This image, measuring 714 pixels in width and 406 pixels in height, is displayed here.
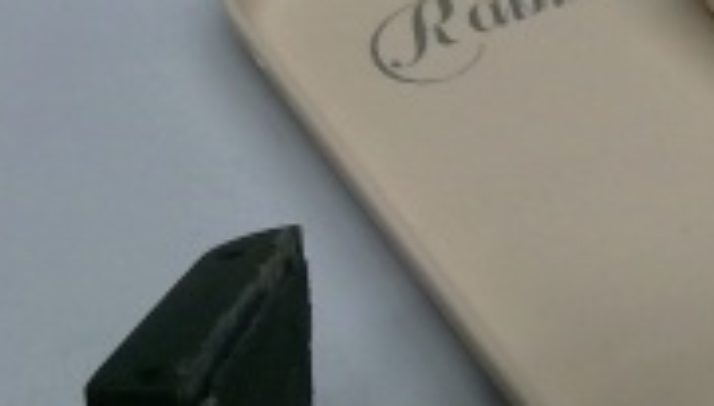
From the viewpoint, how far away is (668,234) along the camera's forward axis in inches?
7.28

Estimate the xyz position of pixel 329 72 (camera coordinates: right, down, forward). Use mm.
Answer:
(-6, -34, 227)

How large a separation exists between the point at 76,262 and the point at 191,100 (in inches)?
2.14

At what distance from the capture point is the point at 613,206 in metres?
0.19

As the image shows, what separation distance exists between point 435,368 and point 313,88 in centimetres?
8.6

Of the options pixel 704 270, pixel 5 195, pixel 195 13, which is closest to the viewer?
pixel 704 270

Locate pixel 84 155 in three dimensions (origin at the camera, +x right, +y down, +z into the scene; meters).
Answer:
(-0.064, -0.011, 0.220)

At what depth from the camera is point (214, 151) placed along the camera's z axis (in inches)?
8.53

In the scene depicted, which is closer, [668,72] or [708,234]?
[708,234]

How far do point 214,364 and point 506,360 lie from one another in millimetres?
94

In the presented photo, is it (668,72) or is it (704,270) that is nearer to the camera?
(704,270)

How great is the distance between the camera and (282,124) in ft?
0.73

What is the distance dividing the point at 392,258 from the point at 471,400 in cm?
3.8

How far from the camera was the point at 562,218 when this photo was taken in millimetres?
190

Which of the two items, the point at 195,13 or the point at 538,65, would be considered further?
the point at 195,13

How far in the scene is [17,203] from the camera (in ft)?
0.69

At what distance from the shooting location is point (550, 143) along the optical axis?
0.678 feet

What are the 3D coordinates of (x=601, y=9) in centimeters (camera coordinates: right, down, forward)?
(7.1, -5.6, 24.2)

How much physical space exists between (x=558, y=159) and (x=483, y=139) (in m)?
0.02

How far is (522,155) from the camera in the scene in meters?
0.20

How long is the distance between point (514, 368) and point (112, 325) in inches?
3.29

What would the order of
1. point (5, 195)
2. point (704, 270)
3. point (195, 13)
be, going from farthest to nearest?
point (195, 13) → point (5, 195) → point (704, 270)

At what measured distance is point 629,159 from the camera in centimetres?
20.2
